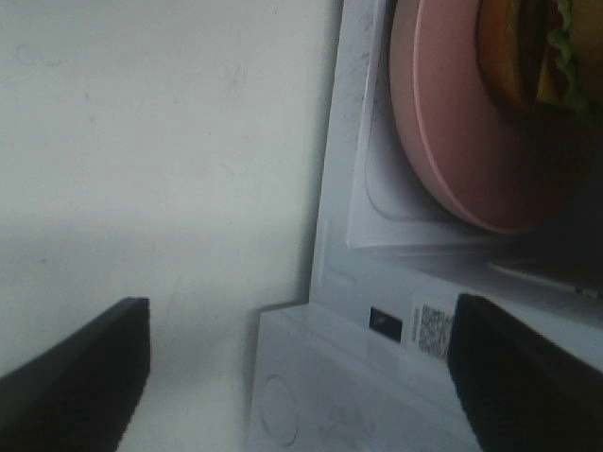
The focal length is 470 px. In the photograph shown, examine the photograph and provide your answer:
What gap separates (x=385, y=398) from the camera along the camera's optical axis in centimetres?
19.8

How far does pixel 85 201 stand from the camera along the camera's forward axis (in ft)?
0.752

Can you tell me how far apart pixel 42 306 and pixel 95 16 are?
0.454 ft

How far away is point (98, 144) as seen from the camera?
8.97 inches

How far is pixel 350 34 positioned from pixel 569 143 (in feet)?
0.571

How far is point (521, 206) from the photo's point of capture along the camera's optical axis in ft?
0.980

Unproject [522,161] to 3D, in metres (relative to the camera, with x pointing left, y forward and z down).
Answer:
(-0.145, 0.312, -0.043)

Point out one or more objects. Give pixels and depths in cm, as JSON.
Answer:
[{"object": "burger", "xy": [528, 47], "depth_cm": 26.2}]

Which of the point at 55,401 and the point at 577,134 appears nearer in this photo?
the point at 55,401

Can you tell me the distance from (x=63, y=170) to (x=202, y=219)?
7.5cm

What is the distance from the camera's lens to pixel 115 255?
0.795ft

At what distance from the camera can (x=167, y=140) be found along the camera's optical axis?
0.808 ft

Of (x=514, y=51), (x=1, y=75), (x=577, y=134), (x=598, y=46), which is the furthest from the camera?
(x=577, y=134)

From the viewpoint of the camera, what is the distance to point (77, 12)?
0.213 meters

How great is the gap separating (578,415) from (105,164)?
21.8 cm

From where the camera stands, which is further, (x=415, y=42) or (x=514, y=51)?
(x=514, y=51)

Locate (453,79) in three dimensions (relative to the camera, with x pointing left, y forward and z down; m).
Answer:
(-0.089, 0.274, -0.085)

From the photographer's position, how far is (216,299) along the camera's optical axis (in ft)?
0.922
